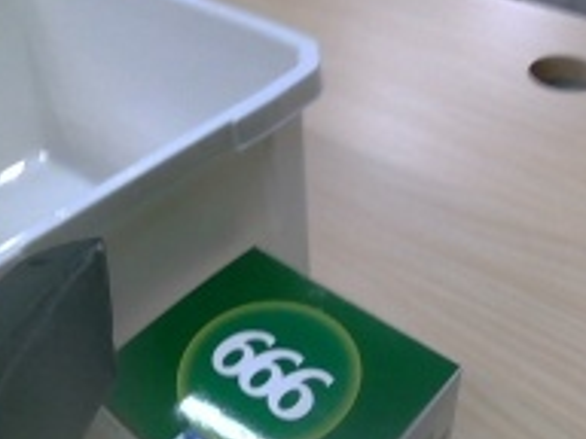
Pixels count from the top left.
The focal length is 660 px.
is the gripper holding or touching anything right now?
the dark grey finger at the left edge is right by the corner of the green box, but i can't tell from this view whether it's touching or gripping it.
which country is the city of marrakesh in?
marrakesh is in morocco.
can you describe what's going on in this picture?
it's a close, slightly blurry view of a light wood-look surface with a round hole near the top right. a whitish open bin fills the upper left, and a shiny green box with white digits inside a circle sits in front of it. a dark grey piece, probably part of the gripper, pokes in from the left edge.
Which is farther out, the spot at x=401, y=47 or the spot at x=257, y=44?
spot at x=401, y=47
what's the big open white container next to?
it's next to a green box with numbers printed on top.
